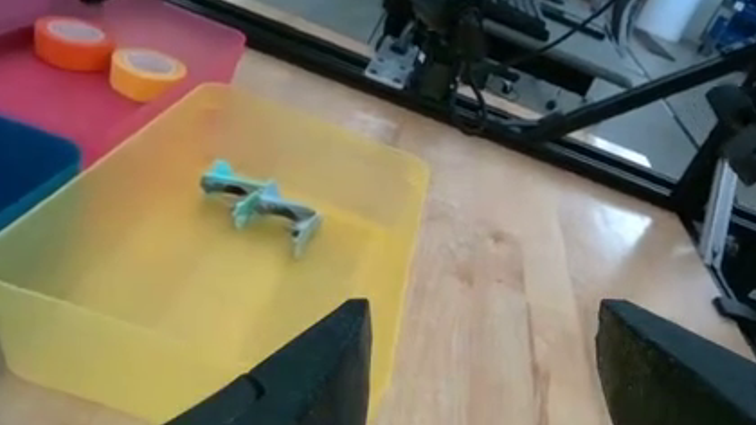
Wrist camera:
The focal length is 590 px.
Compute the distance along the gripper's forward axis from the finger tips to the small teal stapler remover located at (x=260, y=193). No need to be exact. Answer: The axial distance from the jaws to the small teal stapler remover located at (x=260, y=193) is 30 cm.
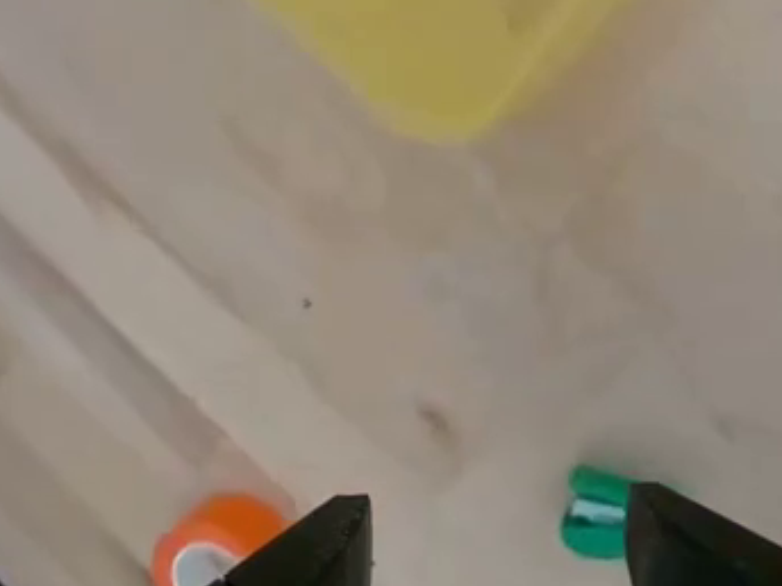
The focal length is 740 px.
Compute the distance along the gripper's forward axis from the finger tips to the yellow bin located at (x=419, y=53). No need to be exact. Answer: The axial distance from the jaws to the yellow bin located at (x=419, y=53) is 10 cm.
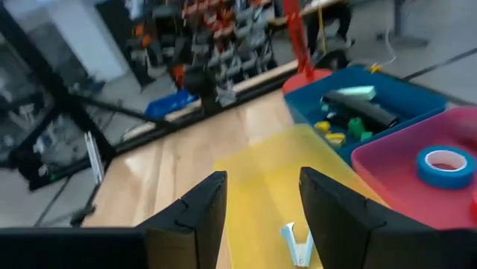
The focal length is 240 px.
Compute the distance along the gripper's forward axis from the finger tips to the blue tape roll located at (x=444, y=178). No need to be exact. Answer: The axial distance from the jaws to the blue tape roll located at (x=444, y=178) is 18 cm.
